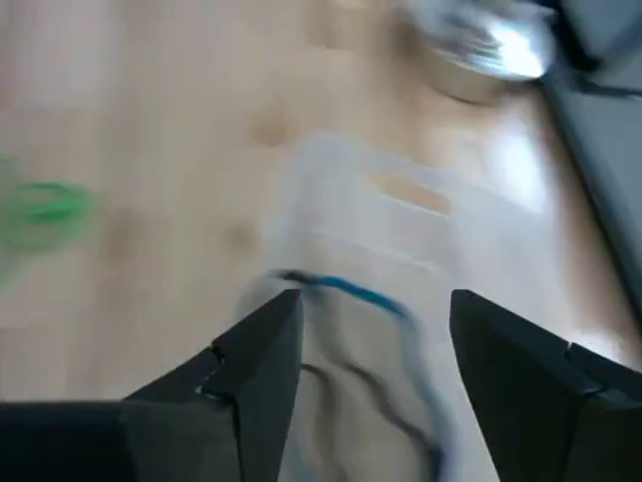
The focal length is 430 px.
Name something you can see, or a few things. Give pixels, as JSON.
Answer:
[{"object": "dark band", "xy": [348, 287]}]

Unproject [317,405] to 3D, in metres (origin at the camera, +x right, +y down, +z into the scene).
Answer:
(-0.001, 0.088, 0.236)

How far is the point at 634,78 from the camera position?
1.957m

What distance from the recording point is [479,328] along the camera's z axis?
8.9cm

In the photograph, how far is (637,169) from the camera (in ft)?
5.733

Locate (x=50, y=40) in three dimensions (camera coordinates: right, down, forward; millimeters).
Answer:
(-176, -130, 291)

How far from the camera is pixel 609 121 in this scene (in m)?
1.834

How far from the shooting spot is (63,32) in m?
0.296

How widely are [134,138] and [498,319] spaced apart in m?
0.256

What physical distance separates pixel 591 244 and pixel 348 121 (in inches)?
8.52

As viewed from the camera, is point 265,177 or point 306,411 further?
point 265,177

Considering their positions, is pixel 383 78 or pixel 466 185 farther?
pixel 383 78

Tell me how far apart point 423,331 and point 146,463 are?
0.817ft

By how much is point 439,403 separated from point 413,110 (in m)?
0.222

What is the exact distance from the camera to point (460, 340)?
3.90 inches

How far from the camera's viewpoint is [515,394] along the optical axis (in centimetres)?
7.6

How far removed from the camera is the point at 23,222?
0.241m
